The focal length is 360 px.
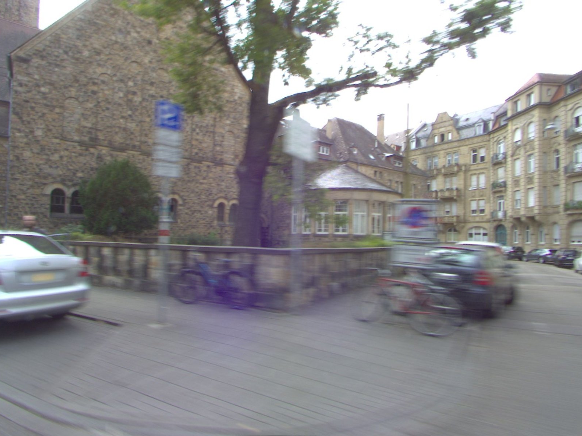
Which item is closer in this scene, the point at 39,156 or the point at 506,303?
the point at 506,303

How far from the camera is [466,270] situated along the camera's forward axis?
23.6 ft

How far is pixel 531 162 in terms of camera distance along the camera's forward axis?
4294 cm

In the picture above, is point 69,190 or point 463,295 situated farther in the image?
point 69,190

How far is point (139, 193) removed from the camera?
20393mm

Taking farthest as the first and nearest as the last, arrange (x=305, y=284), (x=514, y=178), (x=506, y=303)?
1. (x=514, y=178)
2. (x=506, y=303)
3. (x=305, y=284)

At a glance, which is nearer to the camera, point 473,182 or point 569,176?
point 569,176

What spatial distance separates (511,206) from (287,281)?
4655 cm

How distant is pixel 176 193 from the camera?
968 inches

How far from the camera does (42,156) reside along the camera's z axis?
19897 mm

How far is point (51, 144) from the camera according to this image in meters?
20.2

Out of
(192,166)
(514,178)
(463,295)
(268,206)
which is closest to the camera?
(463,295)

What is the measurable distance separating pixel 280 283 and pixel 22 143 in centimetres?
2031

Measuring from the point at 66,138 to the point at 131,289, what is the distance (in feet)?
54.8

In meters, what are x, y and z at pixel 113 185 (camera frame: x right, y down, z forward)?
(-9.96, -1.77, 19.62)

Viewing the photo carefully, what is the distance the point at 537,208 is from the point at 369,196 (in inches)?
977

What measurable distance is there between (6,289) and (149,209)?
1771 cm

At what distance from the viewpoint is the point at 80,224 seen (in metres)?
21.0

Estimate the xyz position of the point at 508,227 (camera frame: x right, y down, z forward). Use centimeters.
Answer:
(2765, 126, 4676)

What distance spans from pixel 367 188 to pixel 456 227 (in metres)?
33.4

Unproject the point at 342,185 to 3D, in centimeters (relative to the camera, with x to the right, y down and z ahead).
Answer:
(385, -239, 2746)

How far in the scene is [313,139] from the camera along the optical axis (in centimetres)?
691

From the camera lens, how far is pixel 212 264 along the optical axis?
283 inches
